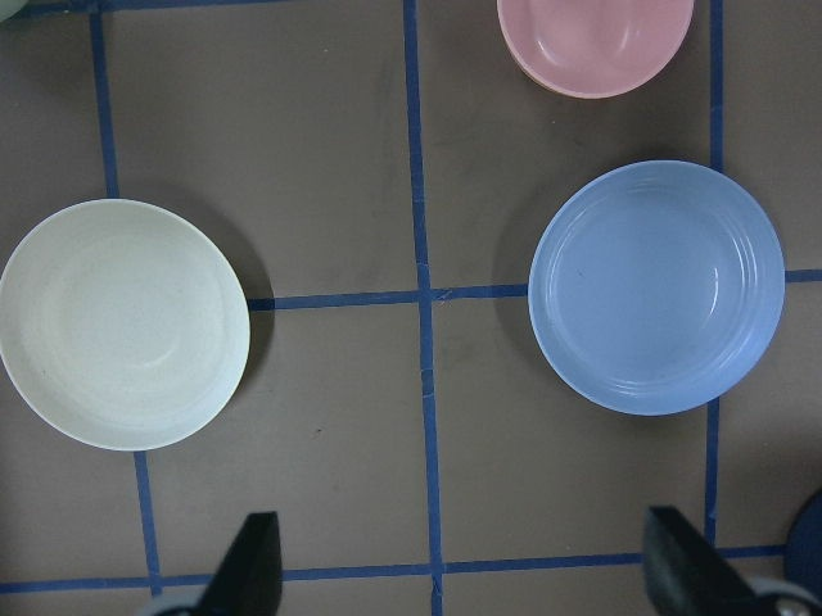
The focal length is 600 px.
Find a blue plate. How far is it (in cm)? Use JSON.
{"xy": [658, 281], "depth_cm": 48.5}
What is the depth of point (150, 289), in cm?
48.1
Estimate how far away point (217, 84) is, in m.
0.47
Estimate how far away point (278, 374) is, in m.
0.50
